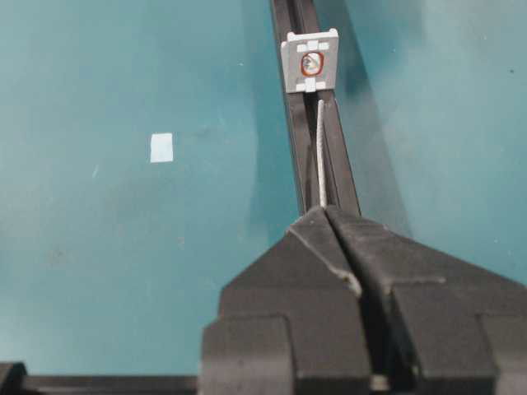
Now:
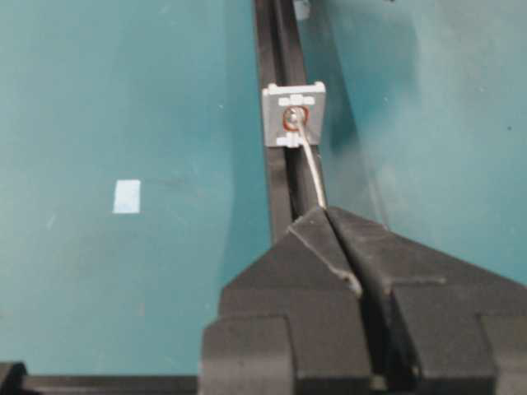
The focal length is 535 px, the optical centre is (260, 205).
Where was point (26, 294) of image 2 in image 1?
[79, 235]
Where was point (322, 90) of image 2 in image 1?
[335, 35]
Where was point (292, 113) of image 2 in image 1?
[309, 59]
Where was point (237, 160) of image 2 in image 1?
[259, 109]
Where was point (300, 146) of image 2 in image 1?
[318, 91]
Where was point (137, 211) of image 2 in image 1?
[171, 159]
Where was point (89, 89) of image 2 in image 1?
[117, 51]
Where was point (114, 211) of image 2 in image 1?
[150, 160]
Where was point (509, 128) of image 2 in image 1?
[511, 69]
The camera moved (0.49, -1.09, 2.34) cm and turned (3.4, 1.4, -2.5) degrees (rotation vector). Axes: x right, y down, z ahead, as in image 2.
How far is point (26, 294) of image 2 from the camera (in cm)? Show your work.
In image 1: (79, 235)
Lens distortion: small
Corrected for the turn = (79, 235) rotated by (-3.4, -1.4, 2.5) degrees = (62, 259)
Parallax in x = 62 - 26 = 36 px
Pixels from centre = 62 - 260 = -198 px
Depth = (focal length × move right - pixels from centre × move ahead) / parallax = (535 × 0.49 - (-198) × 2.34) / 36 = (262.15 - (-463.32)) / 36 = 725.47 / 36 = 20.2 cm
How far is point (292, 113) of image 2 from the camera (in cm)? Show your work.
In image 1: (309, 59)
Lens distortion: small
Corrected for the turn = (309, 59) rotated by (-3.4, -1.4, 2.5) degrees = (301, 95)
Parallax in y = 95 - 113 = -18 px
Pixels from centre = 95 - 205 = -110 px
Depth = (focal length × move down - pixels from centre × move ahead) / parallax = (535 × (-1.09) - (-110) × 2.34) / (-18) = (-583.15 - (-257.4)) / (-18) = -325.75 / (-18) = 18.1 cm
